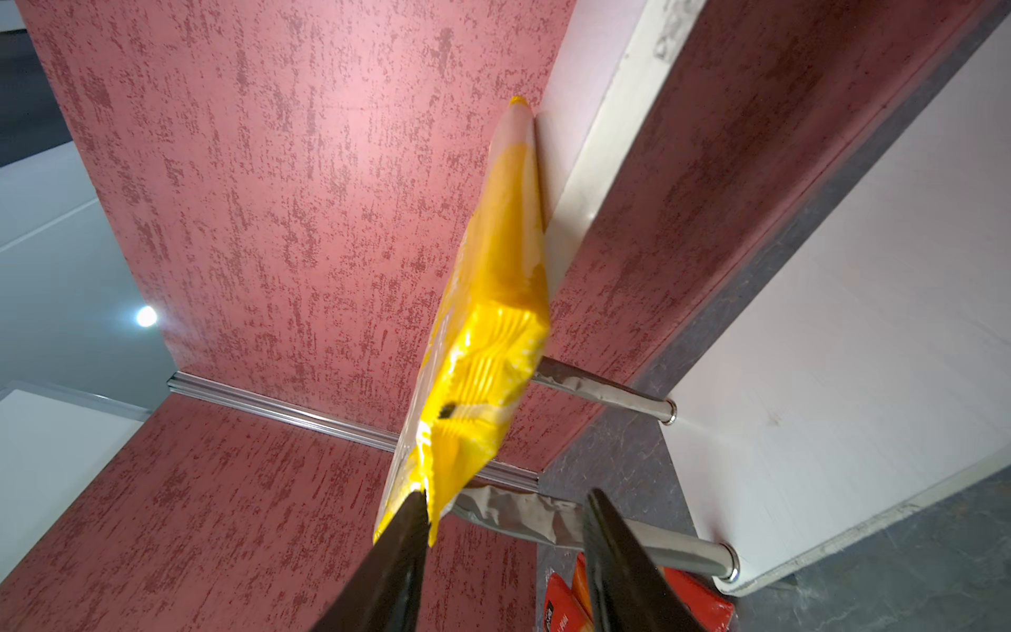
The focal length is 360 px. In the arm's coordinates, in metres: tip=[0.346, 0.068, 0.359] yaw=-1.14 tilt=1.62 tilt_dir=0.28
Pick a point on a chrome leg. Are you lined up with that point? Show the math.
Chrome leg: at (556, 374)
Spot straight below the gripper: right of the picture
Gap right in the picture ≈ -0.092 m
Gap up in the picture ≈ 0.305 m
Picture right, in the arm's axes = (cos(yaw), sin(yaw)) = (cos(-1.14), sin(-1.14)) = (0.418, -0.909)
Picture up, in the arm's axes = (-sin(yaw), cos(yaw)) = (0.909, 0.418)
Move = gap right * picture right + gap up * picture up = -0.092 * (0.418, -0.909) + 0.305 * (0.909, 0.418) = (0.239, 0.211) m
Target = tip + move = (0.346, 0.068) + (0.239, 0.211) = (0.585, 0.279) m
Length of the move = sqrt(0.239^2 + 0.211^2) = 0.319 m
Lined up (within 0.02 m)? 0.319 >= 0.02, so no
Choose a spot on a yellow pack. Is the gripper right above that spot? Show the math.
Yellow pack: at (493, 321)
Spot straight below the gripper: right of the picture
Gap right in the picture ≈ 0.046 m (as if seen from straight overhead; perspective puts the point's pixel left of the landing spot)
Gap up in the picture ≈ 0.003 m
Picture right, in the arm's axes = (cos(yaw), sin(yaw)) = (cos(-1.14), sin(-1.14)) = (0.418, -0.909)
Picture up, in the arm's axes = (-sin(yaw), cos(yaw)) = (0.909, 0.418)
Move = gap right * picture right + gap up * picture up = 0.046 * (0.418, -0.909) + 0.003 * (0.909, 0.418) = (0.022, -0.041) m
Target = tip + move = (0.346, 0.068) + (0.022, -0.041) = (0.368, 0.027) m
Length of the move = sqrt(0.022^2 + (-0.041)^2) = 0.047 m
Lined up (within 0.02 m)? 0.047 >= 0.02, so no
